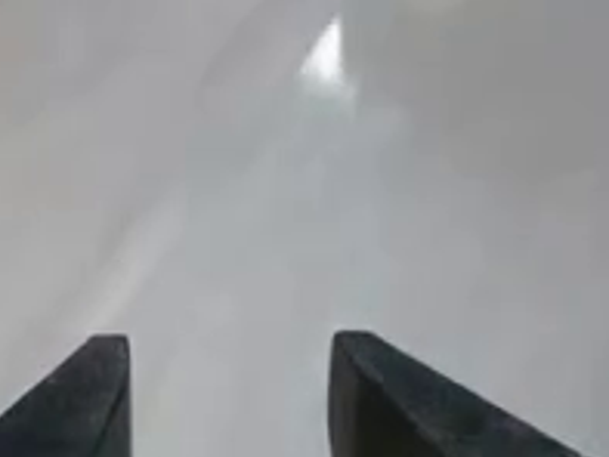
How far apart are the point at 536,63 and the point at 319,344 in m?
0.10

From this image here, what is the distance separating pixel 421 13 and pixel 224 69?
2.27 inches

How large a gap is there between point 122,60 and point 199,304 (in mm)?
70

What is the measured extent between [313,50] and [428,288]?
0.07m

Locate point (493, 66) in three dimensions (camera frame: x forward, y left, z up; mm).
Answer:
(279, -49, 44)

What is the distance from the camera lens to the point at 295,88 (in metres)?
0.27

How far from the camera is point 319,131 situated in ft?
0.86

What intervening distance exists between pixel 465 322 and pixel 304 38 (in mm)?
86

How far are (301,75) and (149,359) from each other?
8.7 cm

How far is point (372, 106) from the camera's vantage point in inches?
10.57

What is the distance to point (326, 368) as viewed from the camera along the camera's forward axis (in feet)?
0.79

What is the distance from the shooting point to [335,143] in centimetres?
26.3

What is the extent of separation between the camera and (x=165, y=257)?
0.24m

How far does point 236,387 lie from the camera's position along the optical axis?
23.5 cm

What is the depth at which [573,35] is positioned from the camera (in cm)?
28.6

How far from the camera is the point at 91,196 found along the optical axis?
0.810 ft

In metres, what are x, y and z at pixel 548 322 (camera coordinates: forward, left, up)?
(0.254, -0.057, -0.023)

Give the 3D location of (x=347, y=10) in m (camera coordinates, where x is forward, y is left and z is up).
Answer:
(0.278, -0.011, 0.060)
